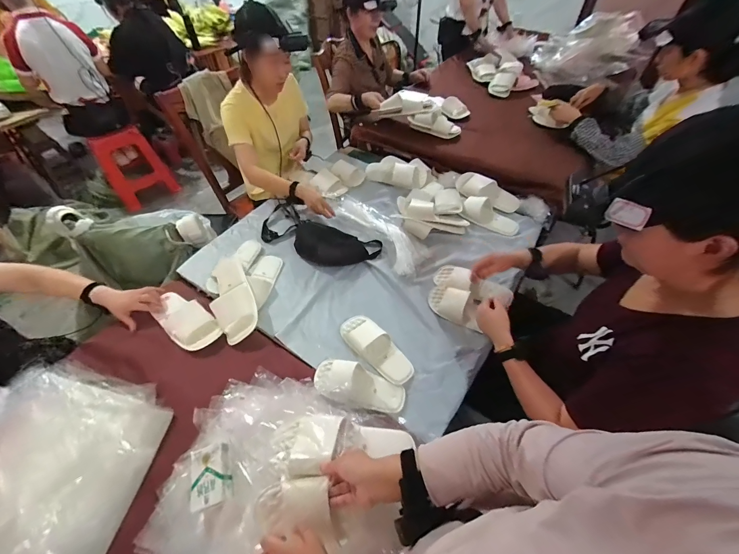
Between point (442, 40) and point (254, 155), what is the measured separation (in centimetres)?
139.5

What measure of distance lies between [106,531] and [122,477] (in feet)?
0.28

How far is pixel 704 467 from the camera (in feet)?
0.61

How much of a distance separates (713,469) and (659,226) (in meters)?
0.39

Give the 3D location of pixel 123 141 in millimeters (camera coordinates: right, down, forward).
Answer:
(-1436, -791, 1817)

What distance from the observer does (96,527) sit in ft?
1.94

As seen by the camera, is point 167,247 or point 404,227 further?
point 167,247

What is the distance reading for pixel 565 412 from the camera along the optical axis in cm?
59.9

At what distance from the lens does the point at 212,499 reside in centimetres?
58.7

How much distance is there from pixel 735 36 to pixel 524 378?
104.0 centimetres

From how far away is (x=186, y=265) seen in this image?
1008 millimetres

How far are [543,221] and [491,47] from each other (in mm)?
1182

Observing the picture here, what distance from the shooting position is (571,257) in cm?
84.7

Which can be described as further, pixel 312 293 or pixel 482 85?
pixel 482 85

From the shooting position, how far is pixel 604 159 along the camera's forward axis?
3.517 feet

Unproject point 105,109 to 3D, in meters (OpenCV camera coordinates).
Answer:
(-1.436, -0.910, 1.689)

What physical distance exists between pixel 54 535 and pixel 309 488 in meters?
0.50

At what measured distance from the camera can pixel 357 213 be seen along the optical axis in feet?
3.49

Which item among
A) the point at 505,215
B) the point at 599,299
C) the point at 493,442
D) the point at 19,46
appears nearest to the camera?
the point at 493,442

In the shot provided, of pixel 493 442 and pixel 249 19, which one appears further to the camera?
pixel 249 19

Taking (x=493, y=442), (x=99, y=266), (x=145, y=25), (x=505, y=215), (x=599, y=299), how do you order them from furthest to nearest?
(x=145, y=25), (x=99, y=266), (x=505, y=215), (x=599, y=299), (x=493, y=442)

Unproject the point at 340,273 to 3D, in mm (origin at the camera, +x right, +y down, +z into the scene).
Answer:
(-95, -11, 1007)

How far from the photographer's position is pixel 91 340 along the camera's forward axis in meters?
0.84
